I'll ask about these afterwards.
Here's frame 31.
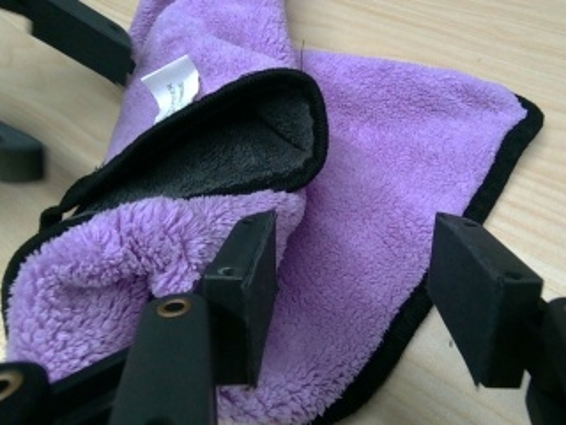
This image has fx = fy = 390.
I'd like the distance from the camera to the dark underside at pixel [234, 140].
About 5.0 inches
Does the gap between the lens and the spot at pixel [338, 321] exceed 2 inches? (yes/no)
Yes
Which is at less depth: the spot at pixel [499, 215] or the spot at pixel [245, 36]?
The spot at pixel [499, 215]
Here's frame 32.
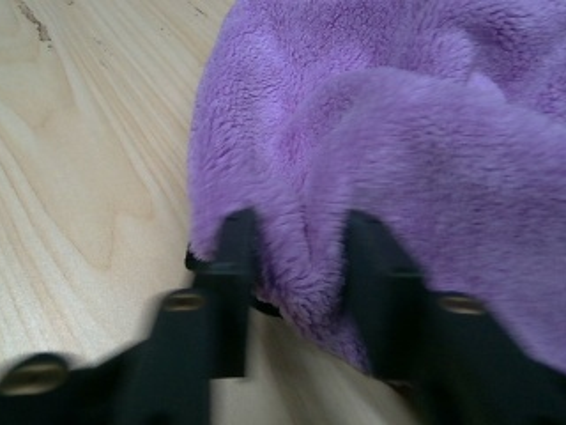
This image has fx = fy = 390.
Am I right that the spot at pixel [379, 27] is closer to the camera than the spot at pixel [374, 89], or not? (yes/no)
No
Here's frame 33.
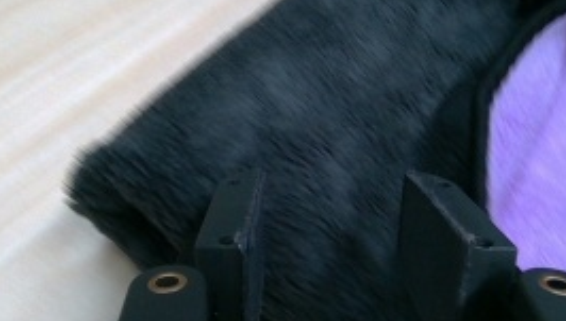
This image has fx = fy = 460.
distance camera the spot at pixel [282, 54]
About 6.8 inches
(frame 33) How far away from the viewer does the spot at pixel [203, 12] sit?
About 8.1 inches
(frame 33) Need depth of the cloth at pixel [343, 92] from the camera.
About 6.7 inches
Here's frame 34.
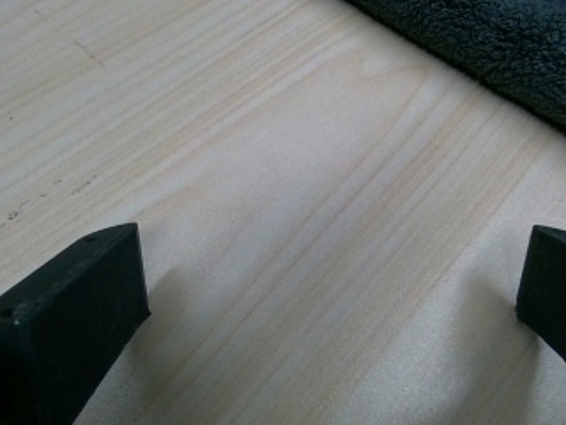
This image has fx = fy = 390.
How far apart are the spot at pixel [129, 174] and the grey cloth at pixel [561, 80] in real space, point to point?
About 5.4 inches
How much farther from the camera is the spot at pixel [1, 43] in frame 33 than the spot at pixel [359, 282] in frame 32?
4.0 inches
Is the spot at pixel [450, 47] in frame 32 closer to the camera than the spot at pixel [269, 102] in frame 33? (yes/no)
Yes
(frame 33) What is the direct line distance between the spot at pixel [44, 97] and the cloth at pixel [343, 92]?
About 4.3 inches
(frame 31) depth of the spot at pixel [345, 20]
About 9.4 inches
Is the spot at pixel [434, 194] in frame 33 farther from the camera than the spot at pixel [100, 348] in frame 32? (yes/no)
No
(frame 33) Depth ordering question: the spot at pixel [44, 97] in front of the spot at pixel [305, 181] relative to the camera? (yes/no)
No
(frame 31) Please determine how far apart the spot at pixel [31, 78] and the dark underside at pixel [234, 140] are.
About 7.6 inches
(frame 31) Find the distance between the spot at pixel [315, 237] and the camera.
About 6.0 inches
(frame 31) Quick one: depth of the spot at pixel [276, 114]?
About 5.0 inches
